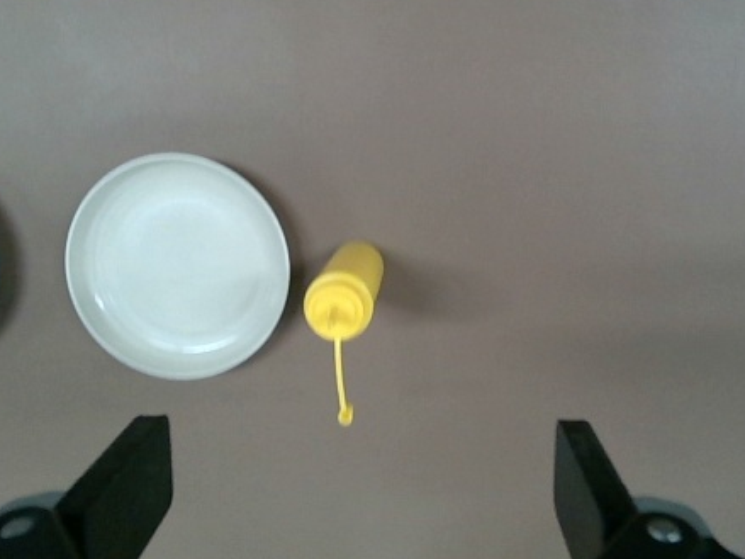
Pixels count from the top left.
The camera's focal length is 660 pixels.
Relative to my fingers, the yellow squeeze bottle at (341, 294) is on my left.
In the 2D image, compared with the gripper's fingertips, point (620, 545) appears lower.
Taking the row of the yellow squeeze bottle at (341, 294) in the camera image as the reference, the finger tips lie below it.
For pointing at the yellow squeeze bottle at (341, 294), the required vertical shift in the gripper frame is down.
